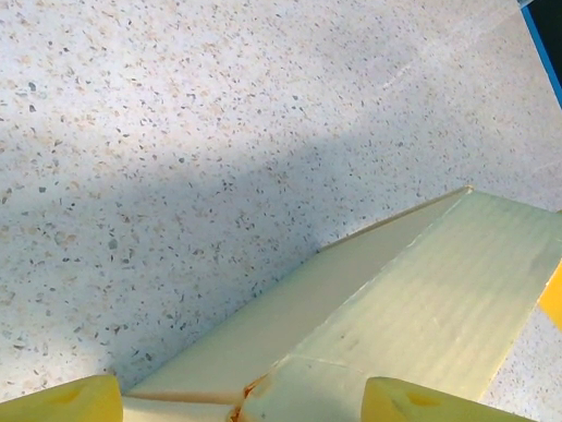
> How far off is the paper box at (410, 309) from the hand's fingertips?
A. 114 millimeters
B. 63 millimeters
B. 63 millimeters
